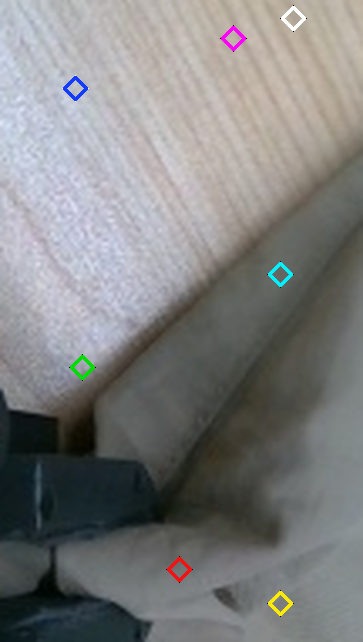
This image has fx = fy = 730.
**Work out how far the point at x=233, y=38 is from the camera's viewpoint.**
131 mm.

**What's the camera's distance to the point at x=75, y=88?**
117 mm.

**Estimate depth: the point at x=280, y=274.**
112 mm.

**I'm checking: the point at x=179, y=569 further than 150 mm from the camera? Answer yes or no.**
No.

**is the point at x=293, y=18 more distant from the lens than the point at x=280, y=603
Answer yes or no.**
Yes.

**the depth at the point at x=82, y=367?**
110 mm.

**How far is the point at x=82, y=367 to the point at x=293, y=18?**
70 mm.

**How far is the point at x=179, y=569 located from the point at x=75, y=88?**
72 mm.

